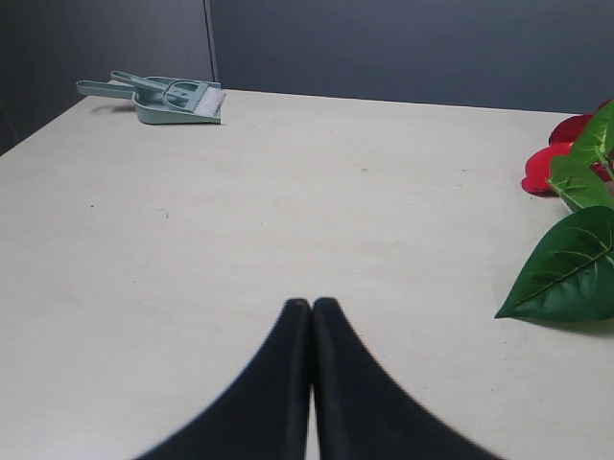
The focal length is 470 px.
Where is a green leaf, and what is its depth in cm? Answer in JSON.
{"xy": [563, 283], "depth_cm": 33.2}
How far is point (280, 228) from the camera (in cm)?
41.4
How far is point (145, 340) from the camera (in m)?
0.315
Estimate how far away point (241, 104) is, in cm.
62.8
